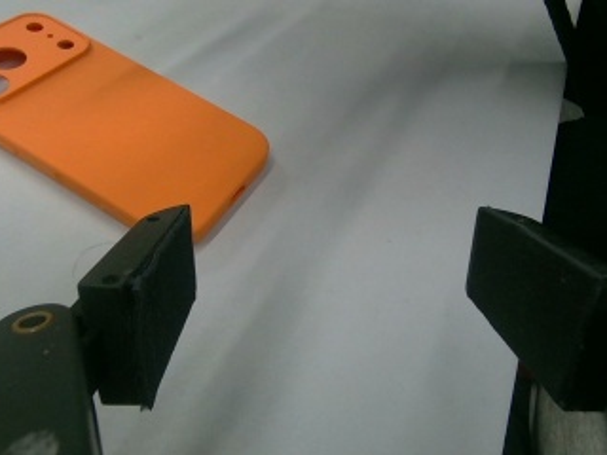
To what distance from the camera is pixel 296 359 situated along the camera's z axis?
0.15m

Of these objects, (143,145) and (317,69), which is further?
(317,69)

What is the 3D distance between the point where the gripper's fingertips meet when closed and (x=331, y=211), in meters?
0.09

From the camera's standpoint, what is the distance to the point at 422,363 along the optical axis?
0.17 m

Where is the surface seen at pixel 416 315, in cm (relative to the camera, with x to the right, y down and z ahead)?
(4.8, 3.8, 17.7)

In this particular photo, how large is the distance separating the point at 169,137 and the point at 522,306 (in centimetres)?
15.8

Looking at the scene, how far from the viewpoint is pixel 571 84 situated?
0.32 meters

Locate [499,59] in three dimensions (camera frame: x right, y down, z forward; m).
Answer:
(0.147, -0.126, 0.312)

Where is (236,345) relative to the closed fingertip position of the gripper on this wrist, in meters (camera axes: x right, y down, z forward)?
(-0.031, 0.042, 0.041)

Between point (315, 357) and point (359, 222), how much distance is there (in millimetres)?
70

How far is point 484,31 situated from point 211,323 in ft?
1.04

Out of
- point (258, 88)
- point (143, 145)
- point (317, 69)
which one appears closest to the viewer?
point (143, 145)

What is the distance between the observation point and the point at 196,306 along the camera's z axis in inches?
6.22

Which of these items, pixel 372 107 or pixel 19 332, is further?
pixel 372 107

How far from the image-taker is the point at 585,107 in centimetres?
31.5

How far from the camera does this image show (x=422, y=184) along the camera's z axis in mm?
222

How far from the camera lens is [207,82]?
0.754ft

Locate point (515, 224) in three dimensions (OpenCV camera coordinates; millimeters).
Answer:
(44, -1, 86)

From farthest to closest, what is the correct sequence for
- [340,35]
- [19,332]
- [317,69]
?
1. [340,35]
2. [317,69]
3. [19,332]

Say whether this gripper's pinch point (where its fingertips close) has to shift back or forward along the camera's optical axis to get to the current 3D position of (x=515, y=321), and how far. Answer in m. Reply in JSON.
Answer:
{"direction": "back", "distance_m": 0.025}

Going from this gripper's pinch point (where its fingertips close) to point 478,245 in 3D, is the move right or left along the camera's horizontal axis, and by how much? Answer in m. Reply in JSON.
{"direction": "right", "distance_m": 0.035}

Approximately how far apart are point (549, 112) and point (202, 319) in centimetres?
27.0

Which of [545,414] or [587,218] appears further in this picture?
[587,218]

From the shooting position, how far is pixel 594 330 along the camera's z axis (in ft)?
0.23

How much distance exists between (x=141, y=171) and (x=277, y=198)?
0.06 meters

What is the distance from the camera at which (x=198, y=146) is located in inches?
7.41

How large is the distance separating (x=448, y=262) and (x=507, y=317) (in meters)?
0.11
